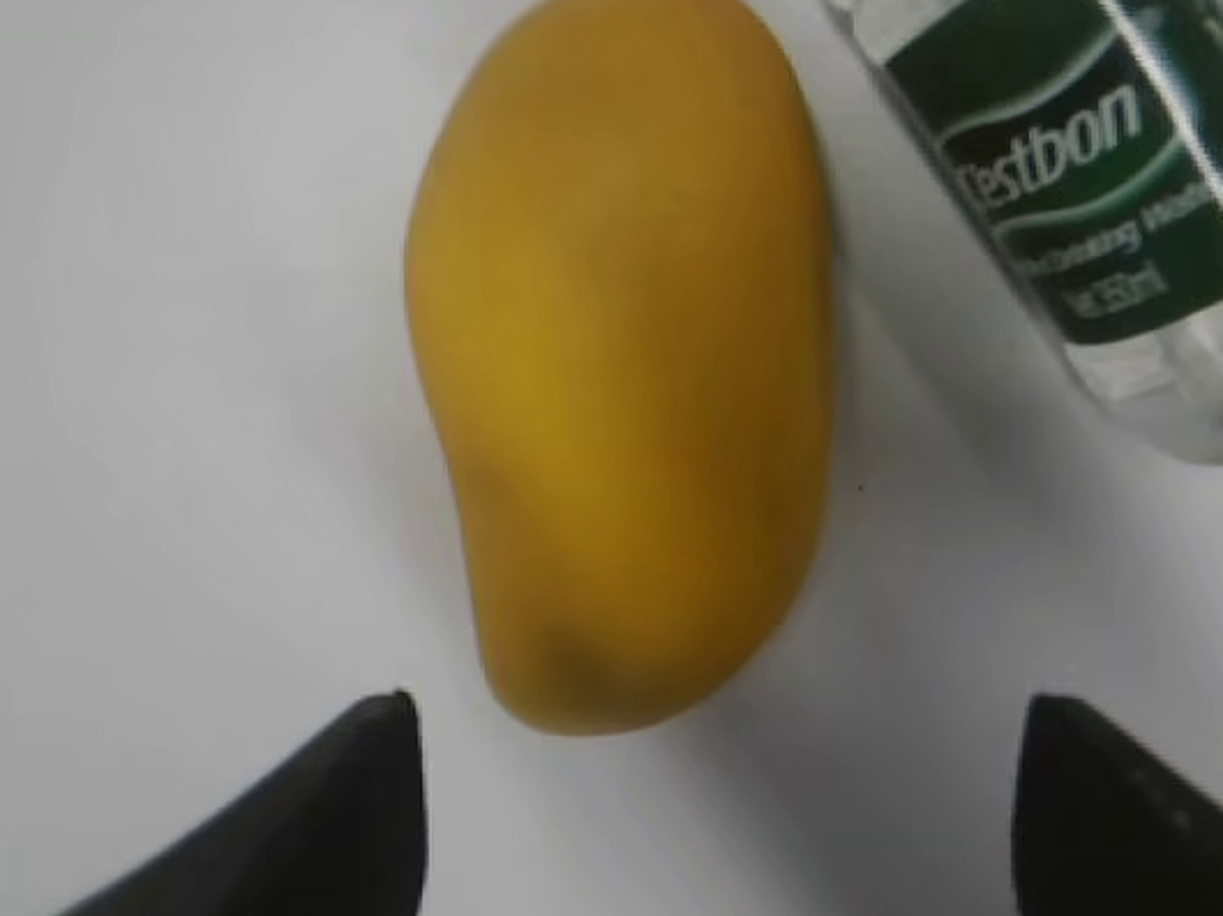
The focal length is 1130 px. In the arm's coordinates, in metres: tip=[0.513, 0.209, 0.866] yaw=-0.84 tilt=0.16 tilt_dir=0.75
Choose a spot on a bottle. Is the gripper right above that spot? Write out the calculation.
Bottle: at (1182, 146)
Spot straight below the gripper: (713, 637)
Gap right in the image ≈ 0.061 m
Gap up in the image ≈ 0.071 m
Image right, in the arm's axes = (cos(yaw), sin(yaw)) = (cos(-0.84), sin(-0.84)) = (0.667, -0.745)
Image up, in the arm's axes = (-sin(yaw), cos(yaw)) = (0.745, 0.667)
Move = gap right * image right + gap up * image up = 0.061 * (0.667, -0.745) + 0.071 * (0.745, 0.667) = (0.094, 0.002) m
New position = tip + move = (0.513, 0.209) + (0.094, 0.002) = (0.607, 0.211) m
Length of the move = sqrt(0.094^2 + 0.002^2) = 0.094 m
Lined up (within 0.02 m)? 0.094 >= 0.02, so no
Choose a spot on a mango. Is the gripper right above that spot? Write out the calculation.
Mango: at (617, 250)
Spot straight below the gripper: (713, 637)
Gap right in the image ≈ -0.014 m
Gap up in the image ≈ 0.057 m
Image right, in the arm's axes = (cos(yaw), sin(yaw)) = (cos(-0.84), sin(-0.84)) = (0.667, -0.745)
Image up, in the arm's axes = (-sin(yaw), cos(yaw)) = (0.745, 0.667)
Move = gap right * image right + gap up * image up = -0.014 * (0.667, -0.745) + 0.057 * (0.745, 0.667) = (0.033, 0.048) m
New position = tip + move = (0.513, 0.209) + (0.033, 0.048) = (0.546, 0.257) m
Length of the move = sqrt(0.033^2 + 0.048^2) = 0.058 m
Lined up (within 0.02 m)? 0.058 >= 0.02, so no
